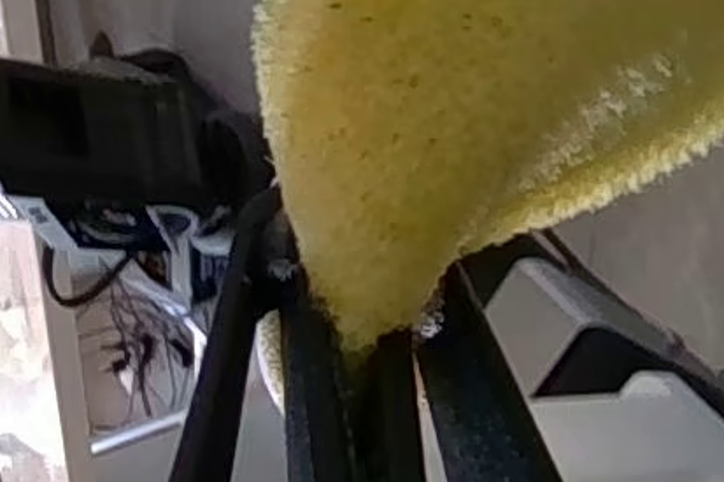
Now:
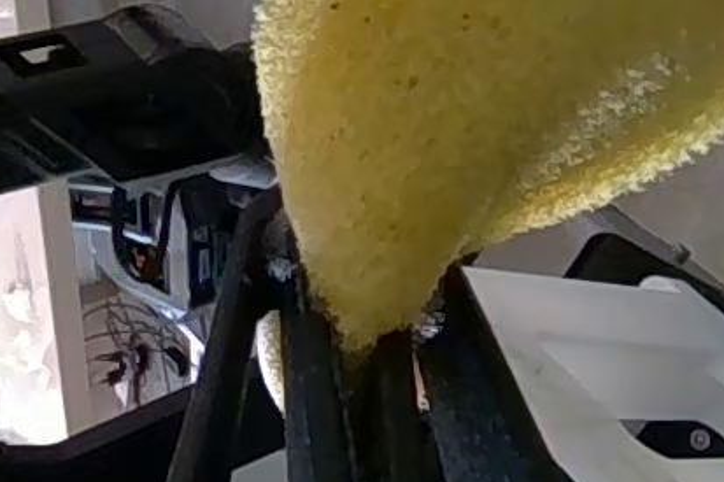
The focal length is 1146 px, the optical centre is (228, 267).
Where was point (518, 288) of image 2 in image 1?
hidden
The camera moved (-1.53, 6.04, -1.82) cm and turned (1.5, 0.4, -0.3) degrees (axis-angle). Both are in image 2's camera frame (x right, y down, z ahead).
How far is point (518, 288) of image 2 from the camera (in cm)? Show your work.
In image 1: hidden, so can't triangulate
Depth ≈ 43.2 cm
